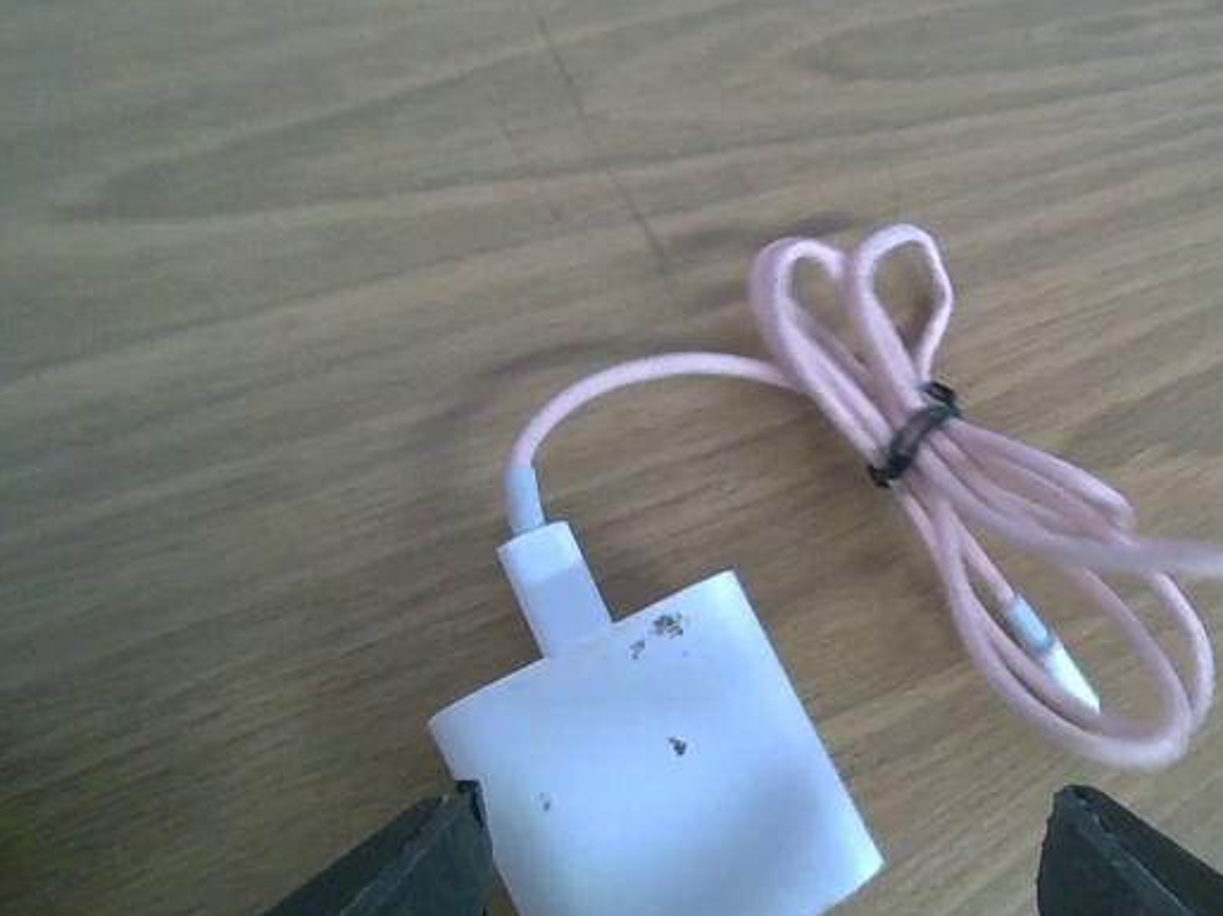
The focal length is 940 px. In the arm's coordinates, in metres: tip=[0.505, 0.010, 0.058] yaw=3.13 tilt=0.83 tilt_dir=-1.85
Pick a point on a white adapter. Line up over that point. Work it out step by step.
White adapter: pixel (676, 826)
Going straight down, the gripper lands at: (729, 851)
Error right in the picture ≈ -0.007 m
Error up in the picture ≈ 0.003 m
Picture right, in the arm's axes = (cos(yaw), sin(yaw)) = (cos(3.13), sin(3.13)) = (-1.000, 0.012)
Picture up, in the arm's axes = (-sin(yaw), cos(yaw)) = (-0.012, -1.000)
Move = error right × picture right + error up × picture up = -0.007 × (-1.000, 0.012) + 0.003 × (-0.012, -1.000) = (0.007, -0.003) m
Goal = tip + move = (0.505, 0.010) + (0.007, -0.003) = (0.512, 0.007) m
Distance to move = √(0.007² + (-0.003)²) = 0.008 m
Lined up already (within 0.02 m)? 0.008 < 0.02, so yes
